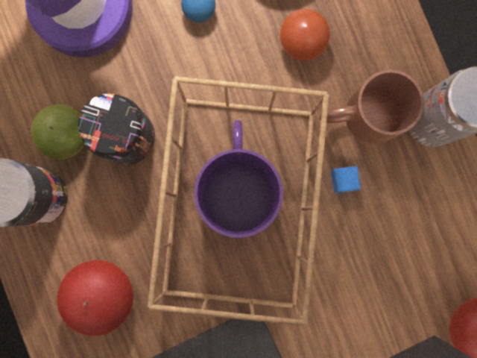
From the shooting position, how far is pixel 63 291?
627 mm

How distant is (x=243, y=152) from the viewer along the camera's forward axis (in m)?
0.593

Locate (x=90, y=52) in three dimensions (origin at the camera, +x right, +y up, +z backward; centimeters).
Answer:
(-16.9, 14.5, -68.9)

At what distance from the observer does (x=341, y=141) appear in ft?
2.305

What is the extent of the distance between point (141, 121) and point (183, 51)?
13.1 centimetres

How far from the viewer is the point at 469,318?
2.082 ft

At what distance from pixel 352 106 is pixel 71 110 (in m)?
0.307

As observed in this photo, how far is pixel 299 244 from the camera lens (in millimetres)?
689

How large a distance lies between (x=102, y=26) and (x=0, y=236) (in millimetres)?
267

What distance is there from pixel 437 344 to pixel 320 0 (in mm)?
407

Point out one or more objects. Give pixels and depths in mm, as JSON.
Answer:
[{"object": "ball", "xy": [304, 34], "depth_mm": 654}, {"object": "mug", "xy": [381, 107], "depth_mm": 701}]

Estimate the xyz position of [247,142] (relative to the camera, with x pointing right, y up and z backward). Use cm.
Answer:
(1.0, 4.3, -70.2)

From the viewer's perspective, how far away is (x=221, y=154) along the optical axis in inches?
23.25

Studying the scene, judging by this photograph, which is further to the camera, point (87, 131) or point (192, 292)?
point (192, 292)

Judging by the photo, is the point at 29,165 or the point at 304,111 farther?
the point at 304,111

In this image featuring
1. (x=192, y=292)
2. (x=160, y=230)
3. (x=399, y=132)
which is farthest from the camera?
(x=192, y=292)

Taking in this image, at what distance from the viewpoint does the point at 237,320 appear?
2.230ft

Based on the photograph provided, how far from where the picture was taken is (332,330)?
2.260ft
